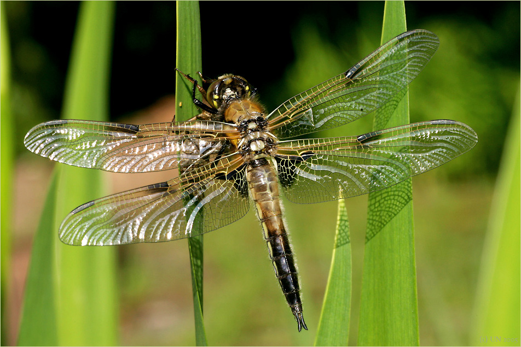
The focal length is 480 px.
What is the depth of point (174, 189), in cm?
8.0
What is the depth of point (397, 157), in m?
0.08
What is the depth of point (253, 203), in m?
0.08
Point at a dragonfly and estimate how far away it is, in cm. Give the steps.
Position in the image: (254, 157)
Edges: (60, 225), (464, 124)
Size in the image = √((464 − 60)² + (225 − 124)²) = 416 px
Physical size ≈ 7.0 cm
Depth = focal length × physical size ÷ size in the image = 480 × 7.0 ÷ 416 = 8.1 cm
